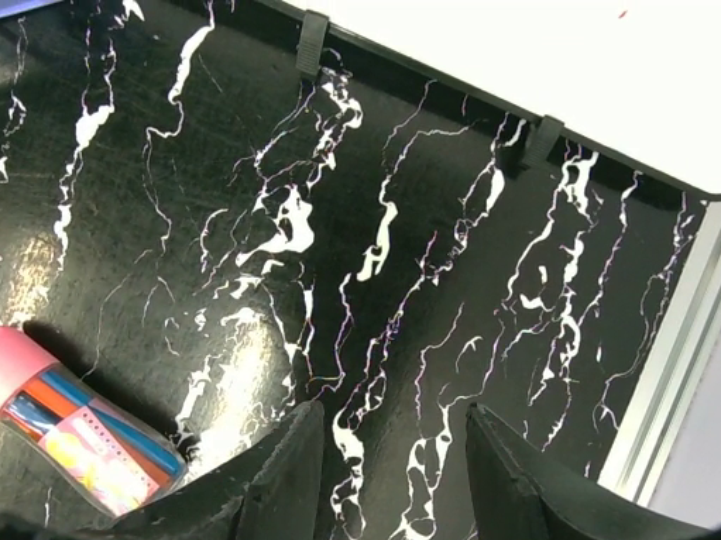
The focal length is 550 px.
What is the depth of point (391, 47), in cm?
30.6
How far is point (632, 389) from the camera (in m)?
0.389
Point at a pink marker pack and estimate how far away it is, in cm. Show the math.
Pixel: (120, 464)
Edges: (40, 450), (87, 387)
Apparent size = √((87 - 40)² + (450 - 387)²) = 79 px
Real size ≈ 4.0 cm
Distance from the camera = focal length · real size / apparent size = 550 · 4.0 / 79 = 27.8 cm
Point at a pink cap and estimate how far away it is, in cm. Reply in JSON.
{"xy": [7, 360], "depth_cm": 28.5}
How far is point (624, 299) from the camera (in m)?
0.380
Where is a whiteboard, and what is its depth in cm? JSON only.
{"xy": [689, 88], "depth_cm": 31.1}
